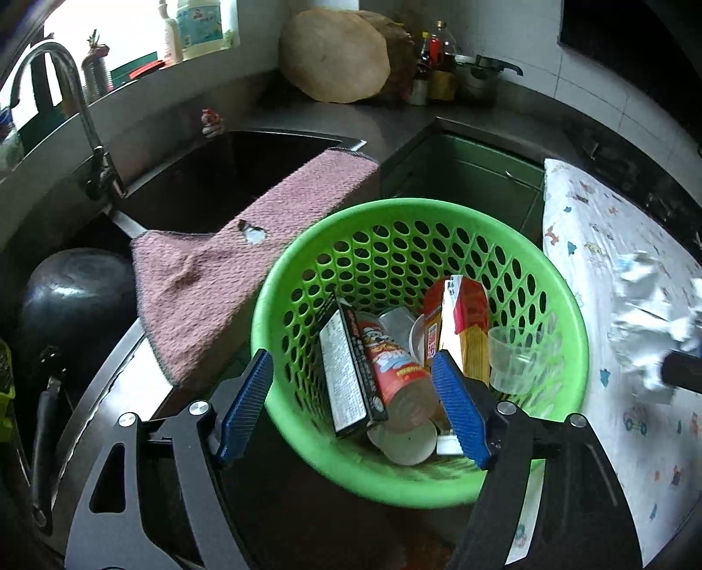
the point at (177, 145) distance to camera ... 0.492 meters
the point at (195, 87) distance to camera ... 0.455 meters
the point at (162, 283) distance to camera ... 0.234 meters
